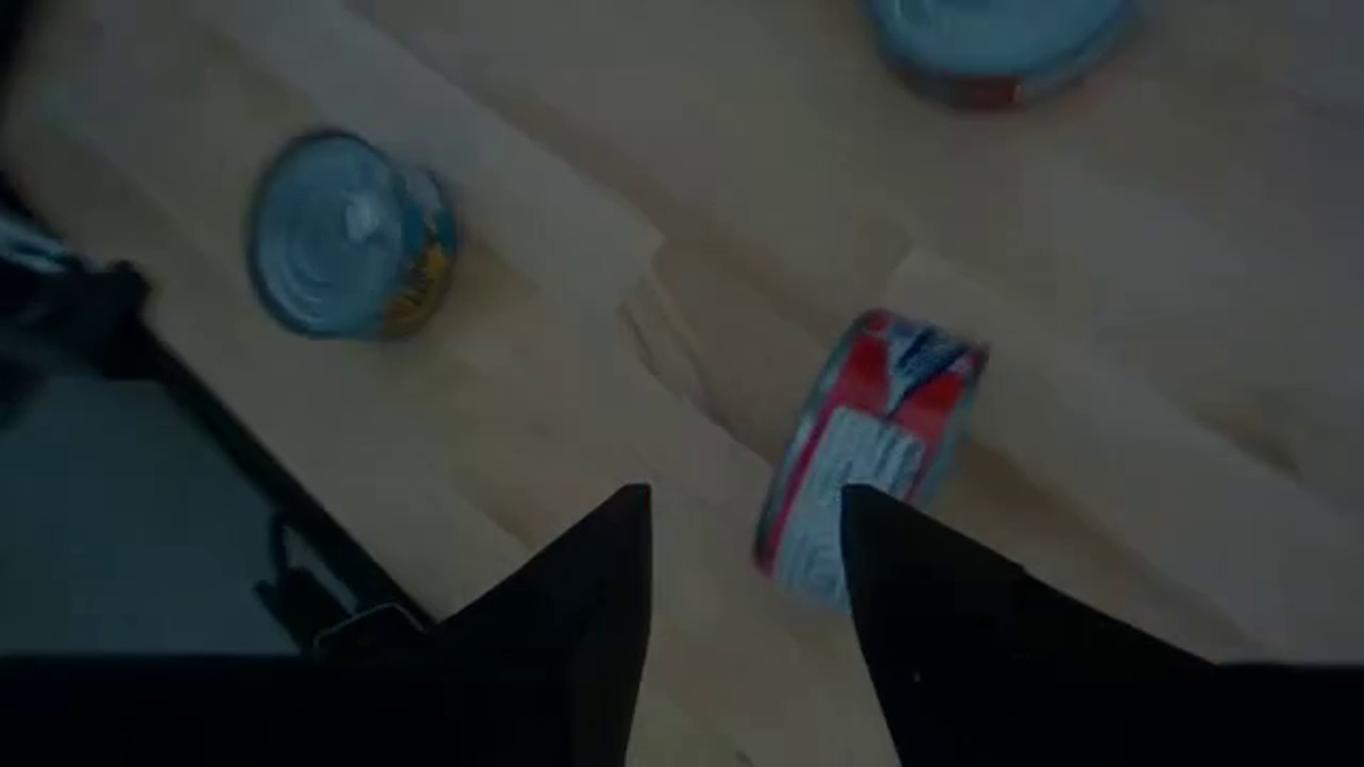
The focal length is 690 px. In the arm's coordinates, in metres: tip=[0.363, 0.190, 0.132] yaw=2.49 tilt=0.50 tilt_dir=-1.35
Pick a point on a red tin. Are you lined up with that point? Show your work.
Red tin: pixel (864, 457)
Going straight down, the gripper lands at: (826, 455)
Gap right in the image ~ 0.008 m
Gap up in the image ~ 0.000 m
Image right, in the arm's axes = (cos(yaw), sin(yaw)) = (cos(2.49), sin(2.49)) = (-0.795, 0.606)
Image up, in the arm's axes = (-sin(yaw), cos(yaw)) = (-0.606, -0.795)
Move = gap right * image right + gap up * image up = 0.008 * (-0.795, 0.606) + 0.000 * (-0.606, -0.795) = (-0.006, 0.005) m
Goal = tip + move = (0.363, 0.190) + (-0.006, 0.005) = (0.357, 0.195) m
Distance to move = sqrt((-0.006)**2 + 0.005**2) = 0.008 m
Lined up (within 0.02 m)? 0.008 < 0.02, so yes
